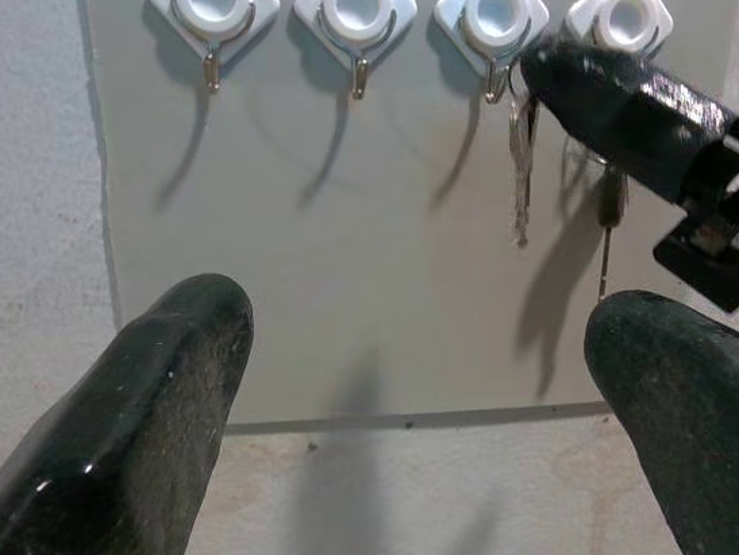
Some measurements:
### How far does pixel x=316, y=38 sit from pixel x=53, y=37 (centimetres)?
11 cm

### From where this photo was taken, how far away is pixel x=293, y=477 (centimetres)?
30 cm

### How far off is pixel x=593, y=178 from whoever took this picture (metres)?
0.26 m

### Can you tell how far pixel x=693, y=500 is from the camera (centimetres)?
7 cm

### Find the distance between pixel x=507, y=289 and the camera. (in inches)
11 in

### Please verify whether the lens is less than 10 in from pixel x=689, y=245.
yes

